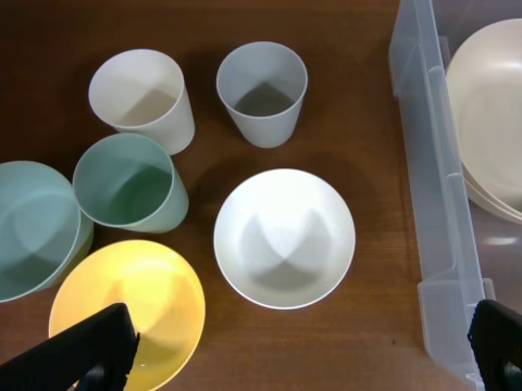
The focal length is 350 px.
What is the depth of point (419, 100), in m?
0.31
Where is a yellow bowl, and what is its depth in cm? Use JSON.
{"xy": [159, 299], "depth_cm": 32.1}
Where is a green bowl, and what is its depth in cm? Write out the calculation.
Pixel: (12, 228)
Edges: (25, 161), (25, 294)
Size in pixels = 294 − 161 = 133 px
Physical size ≈ 11.8 cm
Depth = focal length × physical size / size in pixels = 350 × 11.8 / 133 = 31.1 cm
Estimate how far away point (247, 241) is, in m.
0.34
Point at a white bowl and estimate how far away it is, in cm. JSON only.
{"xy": [283, 237], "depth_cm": 34.5}
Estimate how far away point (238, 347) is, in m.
0.32
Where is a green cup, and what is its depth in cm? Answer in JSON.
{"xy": [126, 183], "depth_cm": 33.3}
